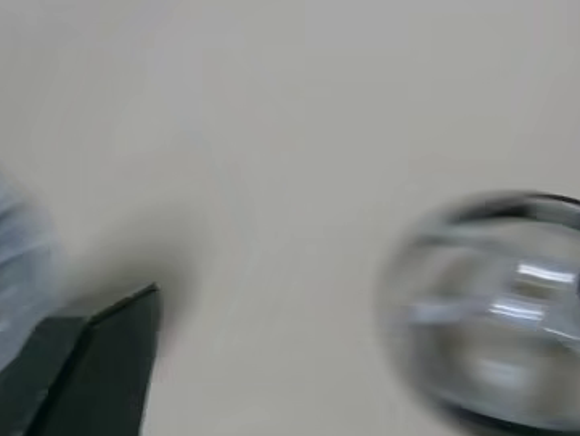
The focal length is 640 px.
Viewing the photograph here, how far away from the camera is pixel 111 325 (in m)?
0.082

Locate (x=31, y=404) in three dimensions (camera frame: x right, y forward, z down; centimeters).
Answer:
(-2.6, 6.4, 1.9)

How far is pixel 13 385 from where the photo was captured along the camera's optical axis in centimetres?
6.7

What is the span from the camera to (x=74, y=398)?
6.9cm

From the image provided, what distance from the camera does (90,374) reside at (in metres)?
0.074

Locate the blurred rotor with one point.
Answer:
(514, 325)

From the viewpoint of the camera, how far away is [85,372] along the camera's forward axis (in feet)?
0.237

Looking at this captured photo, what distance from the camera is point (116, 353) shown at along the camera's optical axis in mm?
83

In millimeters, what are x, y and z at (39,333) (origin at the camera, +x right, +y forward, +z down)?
(-30, 75, 14)

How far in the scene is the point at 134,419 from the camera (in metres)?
0.089

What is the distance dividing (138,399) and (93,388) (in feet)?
0.063

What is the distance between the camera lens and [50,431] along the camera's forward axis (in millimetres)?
64
